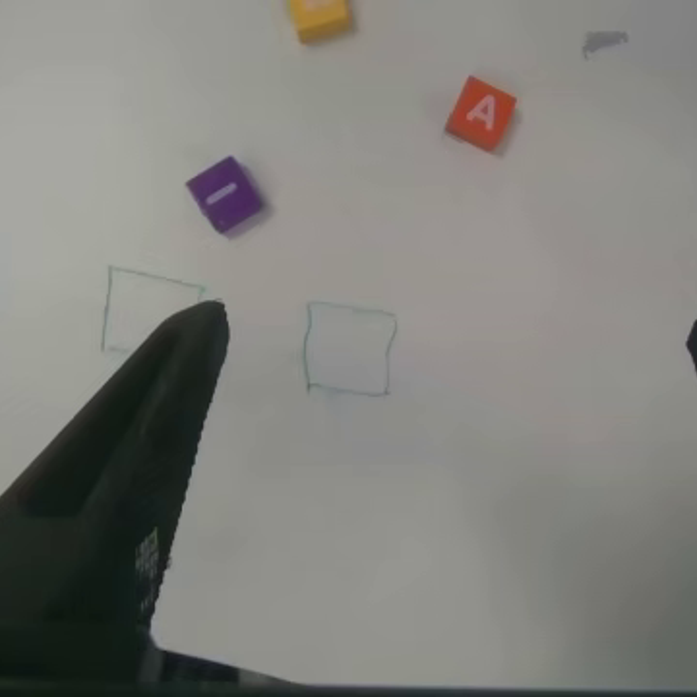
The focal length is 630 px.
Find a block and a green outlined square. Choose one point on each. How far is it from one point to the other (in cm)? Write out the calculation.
Block: pixel (481, 117), depth ≈ 34.7 cm
Green outlined square: pixel (146, 297), depth ≈ 34.7 cm
Offset in the image plane ≈ 21.0 cm
Depth offset = 34.7 − 34.7 = 0.0 cm
Straight-line distance = √(offset in the image plane² + depth offset²) = √(21.0² + 0.0²) = 21.0 cm
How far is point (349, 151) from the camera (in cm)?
35.6
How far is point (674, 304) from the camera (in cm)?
37.7
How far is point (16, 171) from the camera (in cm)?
33.8
